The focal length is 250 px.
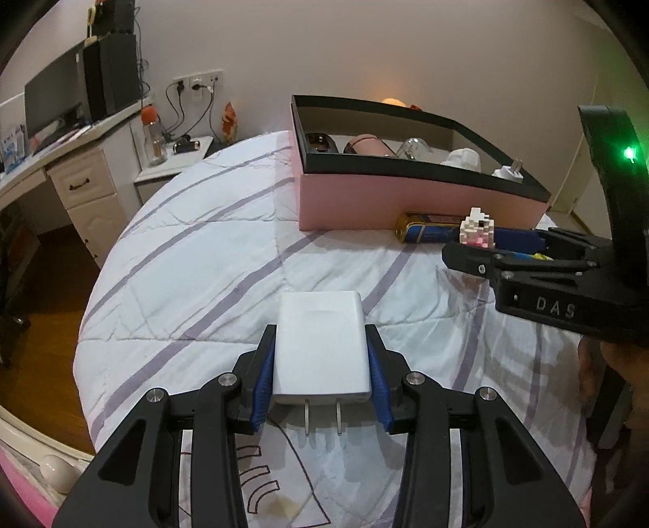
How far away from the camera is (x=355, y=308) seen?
109mm

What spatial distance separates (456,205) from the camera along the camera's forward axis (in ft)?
0.590

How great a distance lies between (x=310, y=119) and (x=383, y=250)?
0.249m

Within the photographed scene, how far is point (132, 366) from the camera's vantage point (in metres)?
0.095

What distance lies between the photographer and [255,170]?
9.35 inches

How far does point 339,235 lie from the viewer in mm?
177

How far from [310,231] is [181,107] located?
1.226 metres

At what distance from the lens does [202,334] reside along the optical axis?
0.378ft

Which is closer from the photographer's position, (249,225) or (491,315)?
(491,315)

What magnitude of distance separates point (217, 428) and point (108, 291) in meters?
0.137

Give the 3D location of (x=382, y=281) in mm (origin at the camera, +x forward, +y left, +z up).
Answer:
(151, -39, -9)

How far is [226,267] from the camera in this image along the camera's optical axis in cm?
14.7

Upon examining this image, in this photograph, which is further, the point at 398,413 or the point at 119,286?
the point at 119,286

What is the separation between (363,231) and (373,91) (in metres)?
1.268

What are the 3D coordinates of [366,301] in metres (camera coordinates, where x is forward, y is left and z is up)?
(0.140, -0.028, -0.019)

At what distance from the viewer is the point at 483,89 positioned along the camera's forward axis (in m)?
1.037

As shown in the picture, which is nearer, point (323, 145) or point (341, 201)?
point (341, 201)

